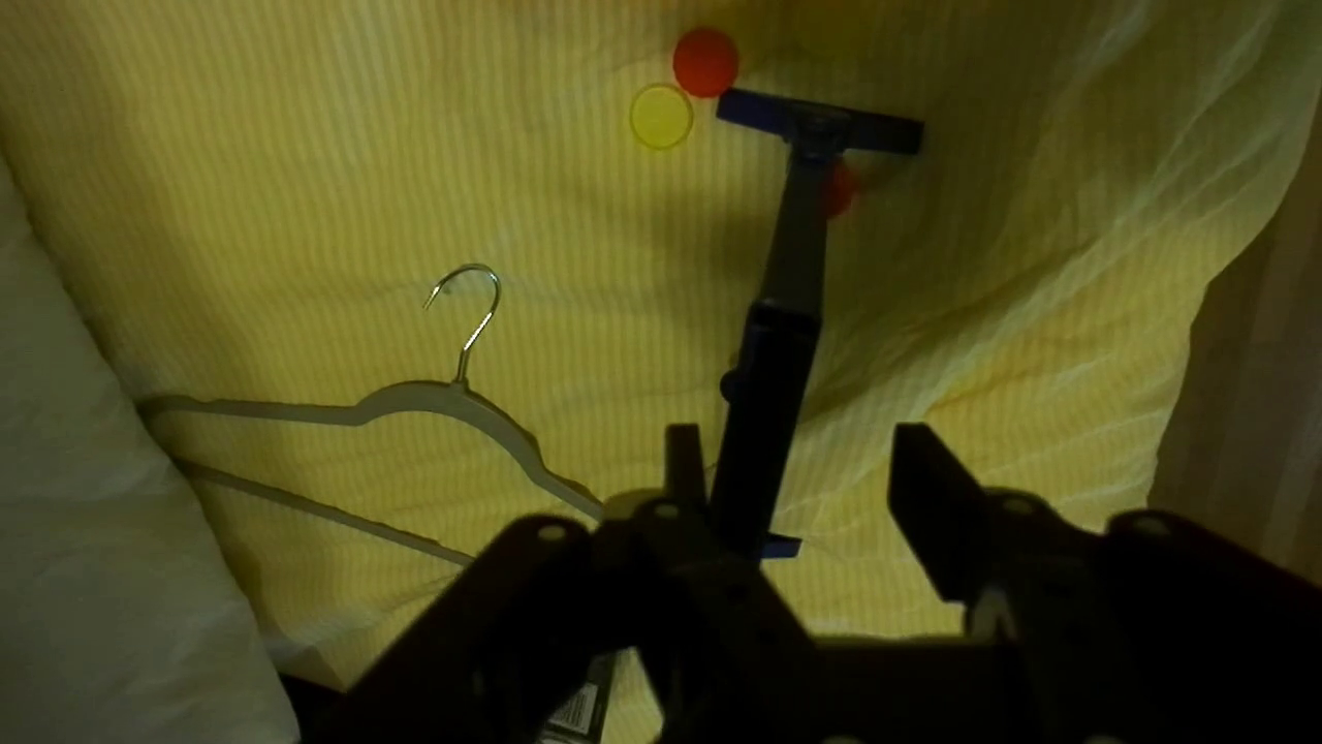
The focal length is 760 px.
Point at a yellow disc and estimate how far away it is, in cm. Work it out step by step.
Pixel: (661, 116)
Endpoints: (628, 117), (694, 117)
Apparent span = 694 - 628 = 66 px
True span ≈ 3.3 cm
Distance from the camera = focal length × true span / apparent span = 760 × 3.3 / 66 = 38.0 cm
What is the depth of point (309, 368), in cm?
47.3
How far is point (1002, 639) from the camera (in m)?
0.099
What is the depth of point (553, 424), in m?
0.477
